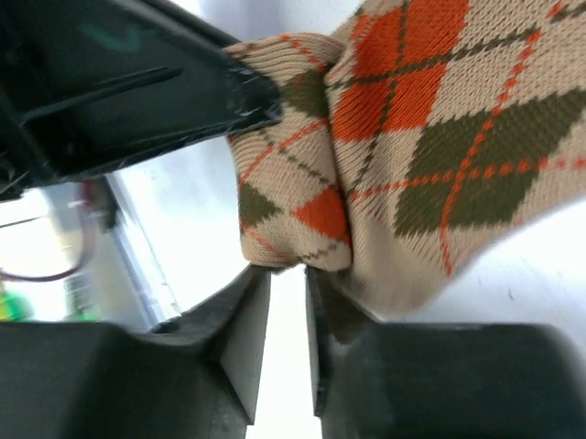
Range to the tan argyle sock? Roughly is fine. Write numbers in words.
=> ten centimetres
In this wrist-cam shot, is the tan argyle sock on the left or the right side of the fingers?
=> right
